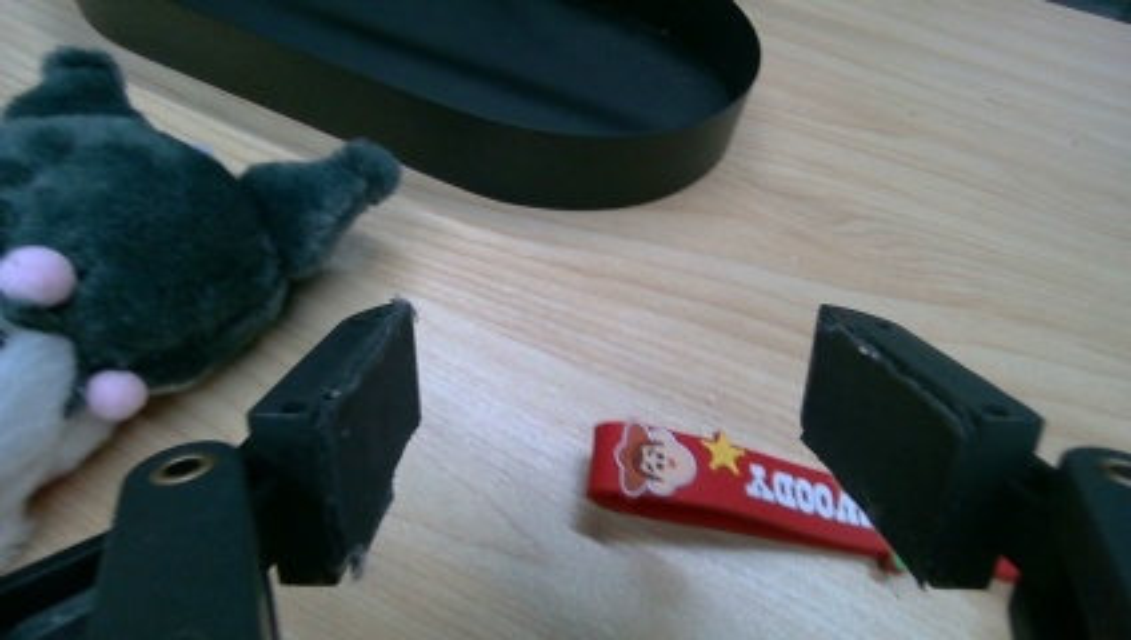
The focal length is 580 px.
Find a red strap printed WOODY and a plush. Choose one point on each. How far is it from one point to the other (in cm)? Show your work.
Red strap printed WOODY: pixel (673, 476), depth ~ 12.4 cm
Plush: pixel (158, 246), depth ~ 11.5 cm
Difference in the image plane ~ 11.5 cm
Depth difference = 12.4 - 11.5 = 0.9 cm
Straight-line distance = sqrt(difference in the image plane**2 + depth difference**2) = sqrt(11.5**2 + 0.9**2) = 11.5 cm
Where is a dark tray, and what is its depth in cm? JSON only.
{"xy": [558, 102], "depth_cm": 23.0}
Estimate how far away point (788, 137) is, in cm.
24.0
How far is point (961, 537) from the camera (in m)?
0.069
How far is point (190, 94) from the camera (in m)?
0.209
